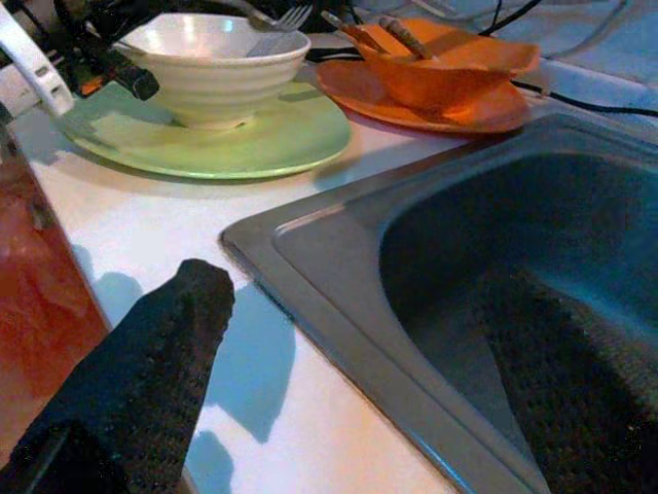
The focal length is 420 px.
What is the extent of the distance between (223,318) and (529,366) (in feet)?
0.214

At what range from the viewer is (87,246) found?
21.5 cm

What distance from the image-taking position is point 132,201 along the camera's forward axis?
9.78 inches

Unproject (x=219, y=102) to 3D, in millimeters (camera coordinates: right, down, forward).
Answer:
(-73, -95, 284)

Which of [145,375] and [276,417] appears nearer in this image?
[145,375]

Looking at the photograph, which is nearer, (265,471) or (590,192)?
(265,471)

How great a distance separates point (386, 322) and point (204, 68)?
187 mm

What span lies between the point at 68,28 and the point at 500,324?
22.8cm

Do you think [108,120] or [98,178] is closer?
[98,178]

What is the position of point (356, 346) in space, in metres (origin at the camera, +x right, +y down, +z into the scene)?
(0.013, 0.045, 0.177)

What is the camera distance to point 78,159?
281 millimetres

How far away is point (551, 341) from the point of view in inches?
2.93

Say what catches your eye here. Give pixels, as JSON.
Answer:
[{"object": "fork", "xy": [276, 23]}]

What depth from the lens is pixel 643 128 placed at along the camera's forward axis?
42.2cm

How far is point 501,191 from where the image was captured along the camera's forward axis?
0.359 meters

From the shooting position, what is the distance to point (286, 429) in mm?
146

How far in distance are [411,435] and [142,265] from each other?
0.486 ft

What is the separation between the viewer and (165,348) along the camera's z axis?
0.223 feet
